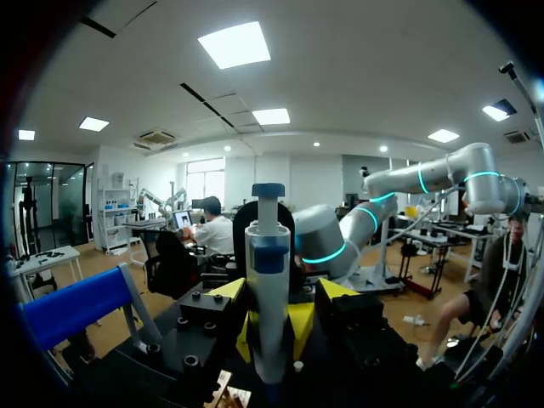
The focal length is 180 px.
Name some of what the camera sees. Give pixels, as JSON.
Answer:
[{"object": "pipette", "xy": [268, 298]}]

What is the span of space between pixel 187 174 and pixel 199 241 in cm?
468.4

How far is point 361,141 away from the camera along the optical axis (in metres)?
3.75

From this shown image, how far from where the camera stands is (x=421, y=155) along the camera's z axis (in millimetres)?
4027

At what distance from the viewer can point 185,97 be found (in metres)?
1.92

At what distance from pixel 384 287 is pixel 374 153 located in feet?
13.64

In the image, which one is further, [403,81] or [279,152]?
[279,152]

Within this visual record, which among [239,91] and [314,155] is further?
[314,155]

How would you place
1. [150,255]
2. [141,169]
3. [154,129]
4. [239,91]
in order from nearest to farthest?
[150,255], [239,91], [154,129], [141,169]

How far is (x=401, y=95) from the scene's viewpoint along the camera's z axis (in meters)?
1.70

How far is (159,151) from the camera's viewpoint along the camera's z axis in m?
3.91

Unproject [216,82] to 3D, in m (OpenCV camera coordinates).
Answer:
(-0.805, -1.630, 1.731)

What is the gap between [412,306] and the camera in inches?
55.78

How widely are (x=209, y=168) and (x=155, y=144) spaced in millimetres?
2042

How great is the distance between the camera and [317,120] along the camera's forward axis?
3.04 meters

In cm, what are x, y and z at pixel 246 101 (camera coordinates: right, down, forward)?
(-52.1, -168.3, 233.0)

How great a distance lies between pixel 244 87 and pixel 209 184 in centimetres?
400.9

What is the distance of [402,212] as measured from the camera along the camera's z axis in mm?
4645
